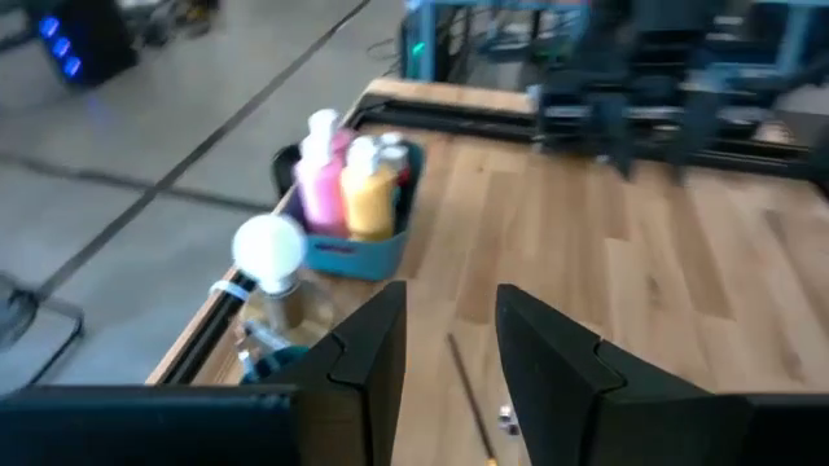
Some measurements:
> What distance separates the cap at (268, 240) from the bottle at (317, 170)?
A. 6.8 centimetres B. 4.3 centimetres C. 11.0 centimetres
C. 11.0 centimetres
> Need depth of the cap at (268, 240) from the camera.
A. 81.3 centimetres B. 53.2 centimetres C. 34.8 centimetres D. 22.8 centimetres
C. 34.8 centimetres
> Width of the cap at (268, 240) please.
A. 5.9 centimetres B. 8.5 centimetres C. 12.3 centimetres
A. 5.9 centimetres
